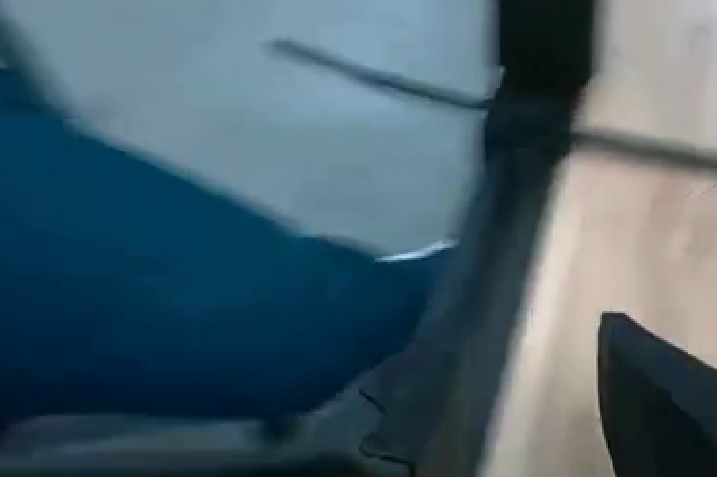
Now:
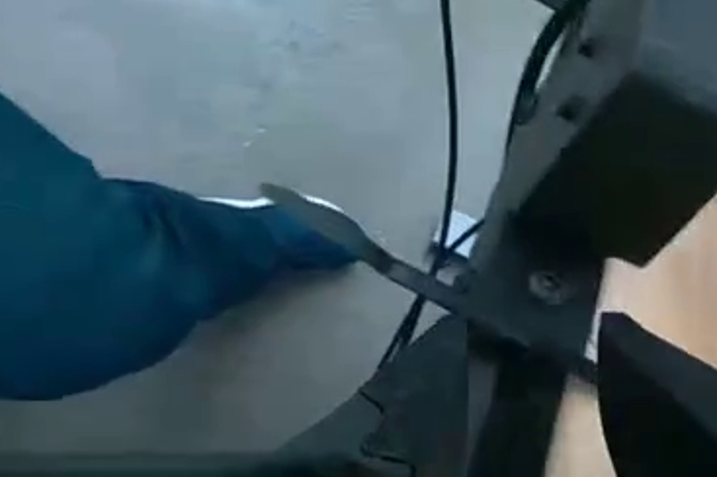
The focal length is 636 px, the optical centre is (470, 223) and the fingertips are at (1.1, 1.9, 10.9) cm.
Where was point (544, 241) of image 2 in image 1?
[514, 90]
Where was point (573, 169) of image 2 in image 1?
[511, 12]
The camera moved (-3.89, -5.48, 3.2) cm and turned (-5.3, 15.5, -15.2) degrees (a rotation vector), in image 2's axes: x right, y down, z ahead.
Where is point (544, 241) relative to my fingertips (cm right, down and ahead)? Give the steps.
Match in image 1: (514, 90)
Lens distortion: small
With the camera's turn undone = (514, 90) rotated by (5.3, -15.5, 15.2) degrees = (384, 19)
Disparity in y = 19 - 241 = -222 px
Pixels from centre = 19 - 223 = -204 px
Depth = (focal length * move down - pixels from centre * move ahead) / disparity = (636 * (-5.48) - (-204) * 3.2) / (-222) = (-3485.28 - (-652.8)) / (-222) = -2832.48 / (-222) = 12.8 cm
Right of the camera = (x - centre x) * depth / focal length = (544 - 470) * 12.8 / 636 = 1.5 cm
Down from the camera = (y - centre y) * depth / focal length = (241 - 223) * 12.8 / 636 = 0.4 cm
From the fingertips = (right, down, depth) - fingertips = (1.5, 0.4, 12.8) - (1.1, 1.9, 10.9) = (0.4, -1.5, 1.9) cm
Would the fingertips close on that exact spot? no
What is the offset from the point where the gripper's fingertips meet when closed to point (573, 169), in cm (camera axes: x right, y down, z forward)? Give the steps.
Match in image 1: (511, 12)
Lens distortion: small
With the camera's turn undone = (511, 12) rotated by (5.3, -15.5, 15.2) degrees = (402, -61)
Disparity in y = -61 - 169 = -230 px
Pixels from centre = -61 - 223 = -284 px
Depth = (focal length * move down - pixels from centre * move ahead) / disparity = (636 * (-5.48) - (-284) * 3.2) / (-230) = (-3485.28 - (-908.8)) / (-230) = -2576.48 / (-230) = 11.2 cm
Right of the camera = (x - centre x) * depth / focal length = (573 - 470) * 11.2 / 636 = 1.8 cm
Down from the camera = (y - centre y) * depth / focal length = (169 - 223) * 11.2 / 636 = -1.0 cm
From the fingertips = (right, down, depth) - fingertips = (1.8, -1.0, 11.2) - (1.1, 1.9, 10.9) = (0.7, -2.9, 0.3) cm
Would the fingertips close on that exact spot? no
